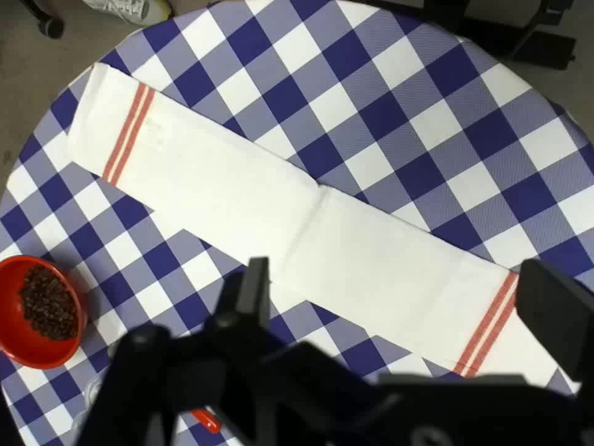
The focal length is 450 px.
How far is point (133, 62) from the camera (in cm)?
59.5
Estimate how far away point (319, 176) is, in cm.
56.0
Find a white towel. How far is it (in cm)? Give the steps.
Pixel: (356, 262)
Endpoints: (72, 125), (554, 372)
Size in the image = √((554 - 72)² + (372 - 125)²) = 542 px
Actual size ≈ 69.4 cm
Distance = focal length · actual size / size in the image = 450 · 69.4 / 542 = 57.6 cm
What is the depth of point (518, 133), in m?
0.499
